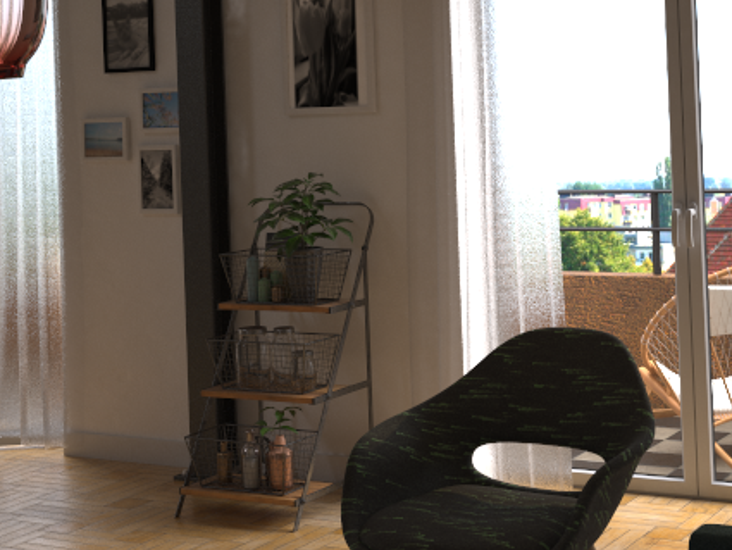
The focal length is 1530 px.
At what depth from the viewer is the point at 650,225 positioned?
549 centimetres

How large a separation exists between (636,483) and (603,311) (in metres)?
0.63

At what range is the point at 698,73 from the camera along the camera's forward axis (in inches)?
209

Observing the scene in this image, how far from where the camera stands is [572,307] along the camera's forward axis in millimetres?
5693

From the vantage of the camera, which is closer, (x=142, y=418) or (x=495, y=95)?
(x=495, y=95)

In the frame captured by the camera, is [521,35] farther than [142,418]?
No

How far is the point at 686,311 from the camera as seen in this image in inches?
214

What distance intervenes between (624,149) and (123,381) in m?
2.40

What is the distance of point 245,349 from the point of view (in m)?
5.68

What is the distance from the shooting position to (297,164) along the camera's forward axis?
19.7ft

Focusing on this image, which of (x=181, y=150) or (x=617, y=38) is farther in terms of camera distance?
(x=181, y=150)

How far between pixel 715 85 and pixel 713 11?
0.86 feet

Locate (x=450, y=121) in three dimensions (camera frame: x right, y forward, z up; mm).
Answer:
(309, 5576, 561)

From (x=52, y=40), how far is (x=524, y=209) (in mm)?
2360

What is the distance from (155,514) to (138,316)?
1056 millimetres

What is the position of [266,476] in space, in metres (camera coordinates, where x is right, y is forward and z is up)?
(-0.35, 5.63, -0.71)

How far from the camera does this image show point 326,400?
553cm

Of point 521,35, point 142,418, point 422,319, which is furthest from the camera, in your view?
point 142,418

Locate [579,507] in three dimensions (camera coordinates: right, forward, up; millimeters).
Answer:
(479, 3483, -515)

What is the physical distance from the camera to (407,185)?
568 cm

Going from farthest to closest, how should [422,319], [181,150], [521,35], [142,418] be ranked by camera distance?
1. [142,418]
2. [181,150]
3. [422,319]
4. [521,35]

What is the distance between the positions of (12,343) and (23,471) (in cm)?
60

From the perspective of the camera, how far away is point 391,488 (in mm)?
3933
